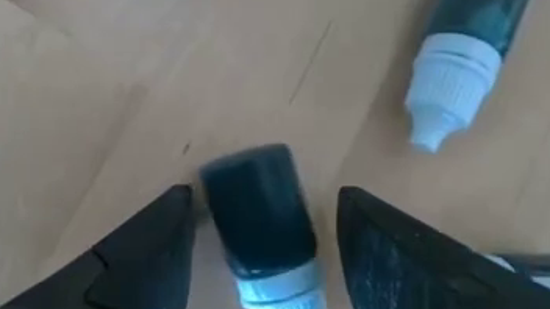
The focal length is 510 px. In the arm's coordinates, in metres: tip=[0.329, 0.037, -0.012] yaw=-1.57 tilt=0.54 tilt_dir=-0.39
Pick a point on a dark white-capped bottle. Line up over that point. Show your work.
Dark white-capped bottle: at (260, 220)
Where the gripper would land: (260, 226)
Gap right in the image: about -0.006 m
Gap up in the image: about 0.002 m
Image right, in the arm's axes = (cos(yaw), sin(yaw)) = (cos(-1.57), sin(-1.57)) = (0.001, -1.000)
Image up, in the arm's axes = (-sin(yaw), cos(yaw)) = (1.000, 0.001)
Move = gap right * image right + gap up * image up = -0.006 * (0.001, -1.000) + 0.002 * (1.000, 0.001) = (0.002, 0.006) m
Goal = tip + move = (0.329, 0.037) + (0.002, 0.006) = (0.331, 0.043) m
Length of the move = sqrt(0.002^2 + 0.006^2) = 0.006 m
Lined up already (within 0.02 m)? 0.006 < 0.02, so yes
